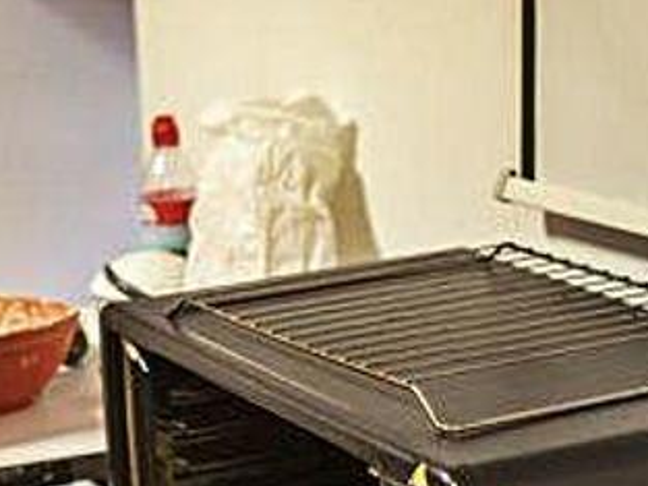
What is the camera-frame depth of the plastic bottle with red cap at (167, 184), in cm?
221.9
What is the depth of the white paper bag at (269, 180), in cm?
186.6
